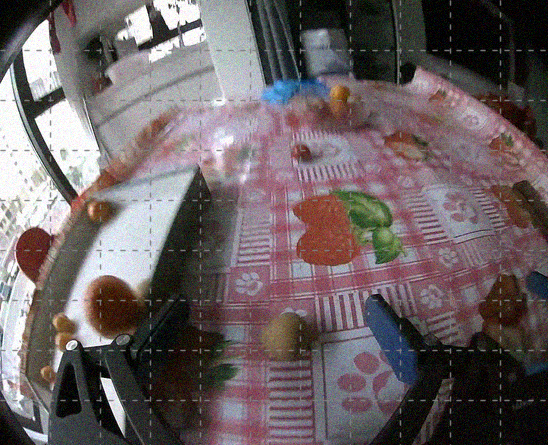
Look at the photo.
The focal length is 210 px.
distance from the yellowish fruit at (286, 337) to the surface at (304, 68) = 1411 mm
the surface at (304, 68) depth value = 1000 mm
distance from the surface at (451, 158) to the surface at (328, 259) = 243 mm
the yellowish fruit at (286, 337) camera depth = 99 mm
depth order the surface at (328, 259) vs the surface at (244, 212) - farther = the surface at (244, 212)
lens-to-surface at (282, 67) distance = 944 mm
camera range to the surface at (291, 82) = 430 mm
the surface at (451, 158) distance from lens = 203 mm
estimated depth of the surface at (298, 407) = 89 mm
